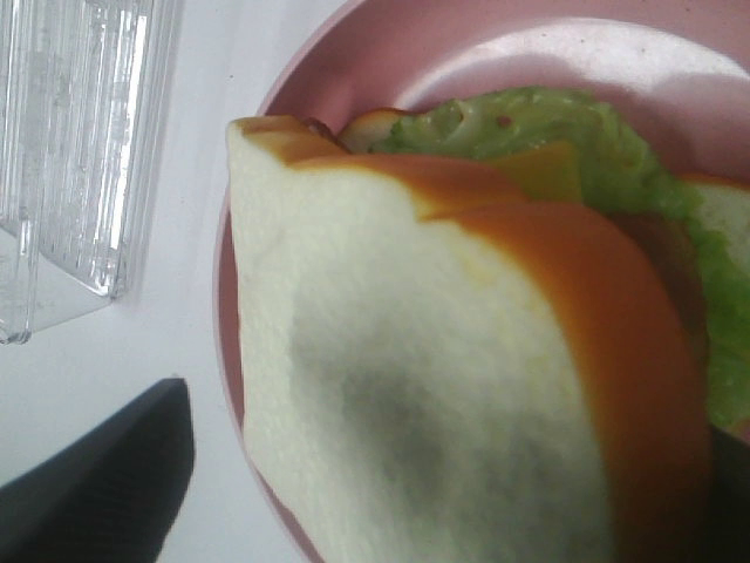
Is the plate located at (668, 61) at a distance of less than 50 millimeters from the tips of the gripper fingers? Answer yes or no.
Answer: No
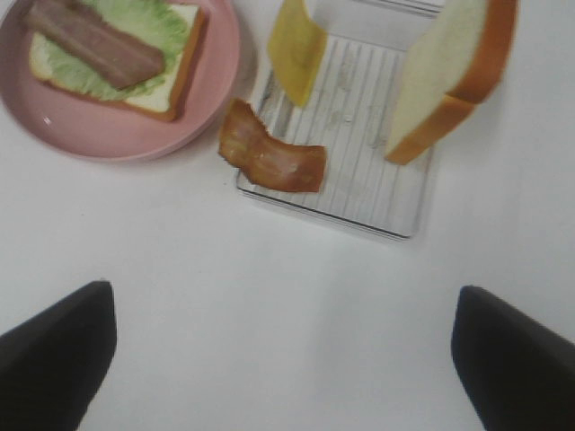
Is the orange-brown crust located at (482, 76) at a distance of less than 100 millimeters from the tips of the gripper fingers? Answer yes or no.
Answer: No
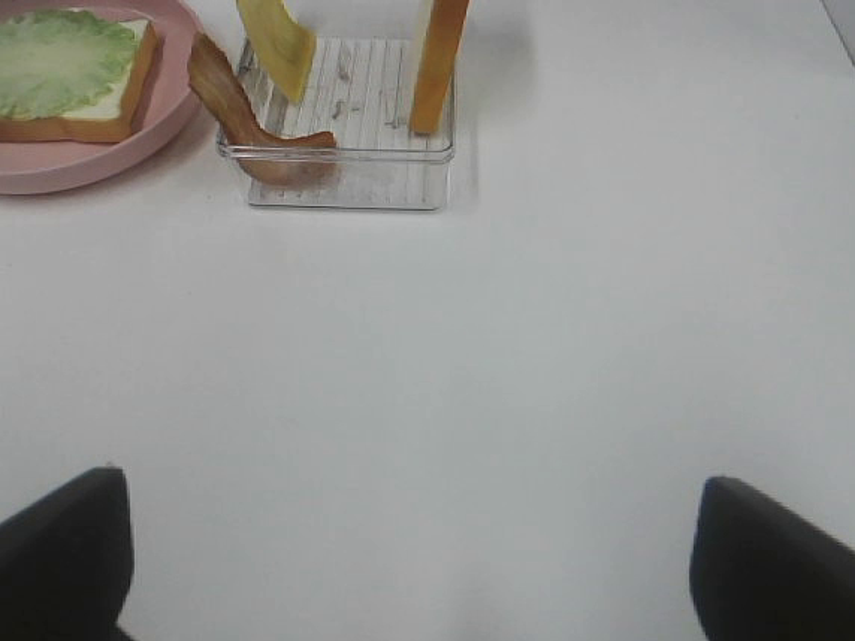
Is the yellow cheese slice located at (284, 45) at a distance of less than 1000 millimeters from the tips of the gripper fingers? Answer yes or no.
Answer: Yes
